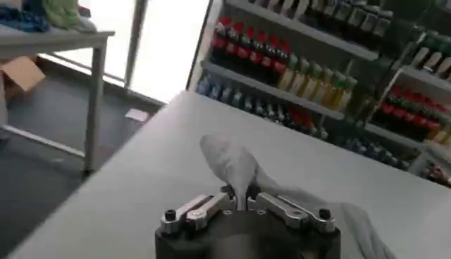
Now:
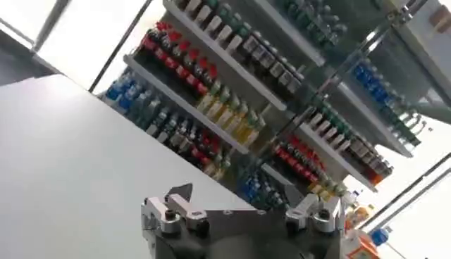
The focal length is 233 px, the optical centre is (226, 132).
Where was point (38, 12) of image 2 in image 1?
[120, 53]
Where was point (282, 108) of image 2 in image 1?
[374, 57]
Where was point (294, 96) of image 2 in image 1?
[382, 40]
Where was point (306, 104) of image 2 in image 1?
[404, 42]
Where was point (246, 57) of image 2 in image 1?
[317, 17]
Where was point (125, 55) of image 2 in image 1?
[200, 61]
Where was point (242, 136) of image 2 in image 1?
[333, 102]
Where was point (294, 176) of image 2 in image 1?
[406, 128]
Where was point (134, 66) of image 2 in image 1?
[211, 67]
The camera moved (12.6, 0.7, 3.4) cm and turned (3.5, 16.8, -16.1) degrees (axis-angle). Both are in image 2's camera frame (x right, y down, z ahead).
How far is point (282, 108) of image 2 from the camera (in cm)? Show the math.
In image 1: (374, 57)
Lens distortion: small
Without the rotation = (374, 57) rotated by (-3.5, -16.8, 16.1) degrees = (301, 110)
Shift in x = 301 − 282 = 19 px
Pixels from centre = 301 − 226 = 75 px
Depth = (focal length × move right − pixels from centre × move ahead) ÷ shift = (233 × 12.6 − 75 × 3.4) ÷ 19 = (2935.8 − 255) ÷ 19 = 2680.8 ÷ 19 = 141.1 cm
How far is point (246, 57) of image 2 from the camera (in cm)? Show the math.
In image 1: (317, 17)
Lens distortion: small
Without the rotation = (317, 17) rotated by (-3.5, -16.8, 16.1) degrees = (267, 60)
Shift in x = 267 − 246 = 21 px
Pixels from centre = 267 − 226 = 41 px
Depth = (focal length × move right − pixels from centre × move ahead) ÷ shift = (233 × 12.6 − 41 × 3.4) ÷ 21 = (2935.8 − 139.4) ÷ 21 = 2796.4 ÷ 21 = 133.2 cm
